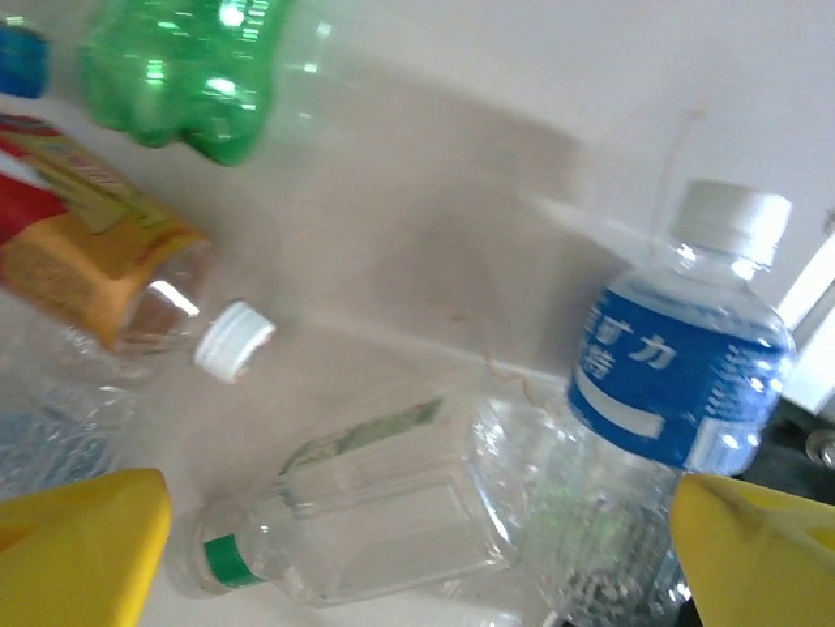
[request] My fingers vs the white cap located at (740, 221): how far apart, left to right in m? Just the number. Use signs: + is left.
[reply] -0.094
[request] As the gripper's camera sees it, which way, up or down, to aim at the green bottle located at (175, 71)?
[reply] up
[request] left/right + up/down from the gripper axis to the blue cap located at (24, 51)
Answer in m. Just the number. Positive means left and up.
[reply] +0.146, +0.074
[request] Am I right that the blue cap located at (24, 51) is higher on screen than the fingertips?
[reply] yes
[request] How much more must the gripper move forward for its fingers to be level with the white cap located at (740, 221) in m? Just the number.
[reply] 0.079
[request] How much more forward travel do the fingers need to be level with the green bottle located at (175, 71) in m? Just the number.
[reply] 0.111
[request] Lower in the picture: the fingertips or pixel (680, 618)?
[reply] pixel (680, 618)
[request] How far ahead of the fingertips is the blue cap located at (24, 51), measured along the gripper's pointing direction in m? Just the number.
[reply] 0.139
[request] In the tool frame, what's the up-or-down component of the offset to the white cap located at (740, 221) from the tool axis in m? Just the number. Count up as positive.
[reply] +0.029
